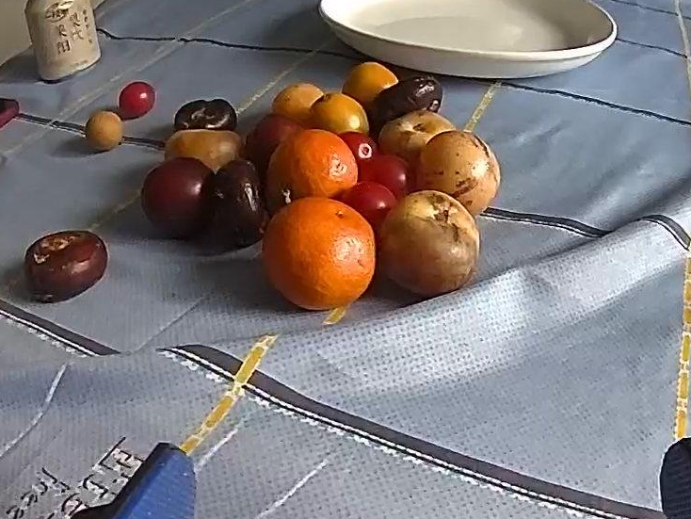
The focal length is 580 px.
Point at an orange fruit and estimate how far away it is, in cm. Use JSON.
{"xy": [320, 242], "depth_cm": 22.2}
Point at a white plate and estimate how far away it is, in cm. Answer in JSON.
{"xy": [440, 21], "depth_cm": 51.1}
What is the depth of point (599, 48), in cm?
40.6
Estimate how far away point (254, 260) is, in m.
0.26
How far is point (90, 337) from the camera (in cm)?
20.8
